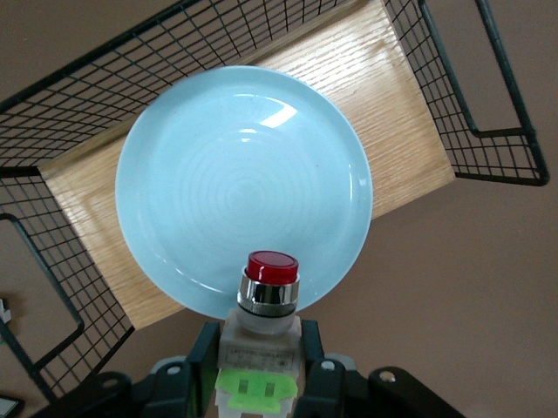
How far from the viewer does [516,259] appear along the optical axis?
43.5 centimetres

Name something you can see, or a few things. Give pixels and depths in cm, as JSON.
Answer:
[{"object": "red button", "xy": [268, 300], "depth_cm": 13.8}]

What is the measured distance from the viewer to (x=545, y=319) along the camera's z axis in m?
0.45

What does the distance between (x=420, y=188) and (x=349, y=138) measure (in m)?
0.07

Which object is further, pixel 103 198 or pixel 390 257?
pixel 390 257

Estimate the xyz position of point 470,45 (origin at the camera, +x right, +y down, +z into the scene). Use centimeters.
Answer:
(22.2, -19.7, 39.4)

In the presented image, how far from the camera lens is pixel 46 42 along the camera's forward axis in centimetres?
39.6

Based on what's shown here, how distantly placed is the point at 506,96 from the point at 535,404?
424 millimetres

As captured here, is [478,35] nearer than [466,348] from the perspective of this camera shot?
Yes

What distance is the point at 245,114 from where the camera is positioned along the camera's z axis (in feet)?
0.81

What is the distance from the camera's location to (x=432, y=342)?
45.6 cm

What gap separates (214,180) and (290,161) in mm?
60

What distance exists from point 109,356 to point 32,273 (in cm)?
28.7

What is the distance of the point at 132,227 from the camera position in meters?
0.25

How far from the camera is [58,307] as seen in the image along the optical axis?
0.46 meters

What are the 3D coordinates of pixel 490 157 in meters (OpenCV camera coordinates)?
(0.249, -0.066, 0.400)

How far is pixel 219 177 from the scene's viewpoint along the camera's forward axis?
0.26 meters
